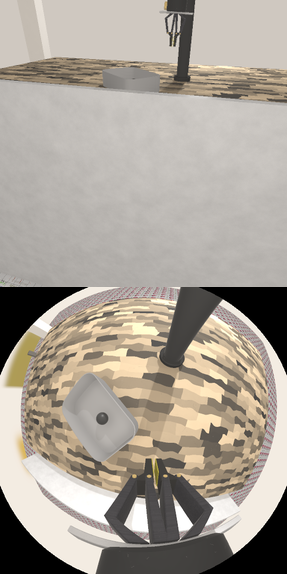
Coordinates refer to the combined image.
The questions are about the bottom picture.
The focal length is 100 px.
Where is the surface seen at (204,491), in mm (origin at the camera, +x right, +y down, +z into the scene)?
(325, 325, 366)

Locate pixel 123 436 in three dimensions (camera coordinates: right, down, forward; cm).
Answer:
(-6.9, 2.1, 32.8)

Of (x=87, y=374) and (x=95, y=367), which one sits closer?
(x=87, y=374)

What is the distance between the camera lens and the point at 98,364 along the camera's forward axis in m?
0.28

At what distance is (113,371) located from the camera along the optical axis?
28.8 centimetres

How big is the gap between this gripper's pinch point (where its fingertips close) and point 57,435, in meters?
0.51

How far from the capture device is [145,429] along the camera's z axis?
322 millimetres

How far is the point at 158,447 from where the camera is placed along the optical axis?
33.1 centimetres

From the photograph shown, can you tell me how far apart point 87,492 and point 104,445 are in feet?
1.43

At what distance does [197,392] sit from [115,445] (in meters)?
0.35

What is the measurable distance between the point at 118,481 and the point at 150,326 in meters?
0.70

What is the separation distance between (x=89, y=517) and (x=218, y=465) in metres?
0.70

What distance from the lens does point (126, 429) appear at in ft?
1.06

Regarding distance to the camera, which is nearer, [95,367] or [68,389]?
[95,367]

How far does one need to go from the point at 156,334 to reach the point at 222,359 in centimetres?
31.0

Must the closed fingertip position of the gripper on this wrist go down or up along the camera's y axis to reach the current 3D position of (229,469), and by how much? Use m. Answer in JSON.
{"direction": "down", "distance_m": 0.163}

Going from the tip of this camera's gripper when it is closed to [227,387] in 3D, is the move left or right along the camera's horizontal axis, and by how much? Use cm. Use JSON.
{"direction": "right", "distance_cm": 34.6}

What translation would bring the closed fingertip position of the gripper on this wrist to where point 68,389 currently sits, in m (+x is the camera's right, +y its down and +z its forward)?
(-0.351, -0.235, 0.170)

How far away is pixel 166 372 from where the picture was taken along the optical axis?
0.28m

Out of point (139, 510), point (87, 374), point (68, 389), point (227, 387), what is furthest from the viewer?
point (139, 510)

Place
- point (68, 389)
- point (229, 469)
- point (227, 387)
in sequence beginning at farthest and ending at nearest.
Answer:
point (229, 469) > point (68, 389) > point (227, 387)

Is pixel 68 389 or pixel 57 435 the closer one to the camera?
pixel 68 389

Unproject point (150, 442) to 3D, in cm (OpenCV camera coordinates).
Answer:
(2.4, 4.4, 33.0)

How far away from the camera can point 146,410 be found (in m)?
0.31

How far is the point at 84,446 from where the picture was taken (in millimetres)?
275

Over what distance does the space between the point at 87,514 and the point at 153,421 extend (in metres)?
0.59

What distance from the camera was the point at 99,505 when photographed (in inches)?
15.66
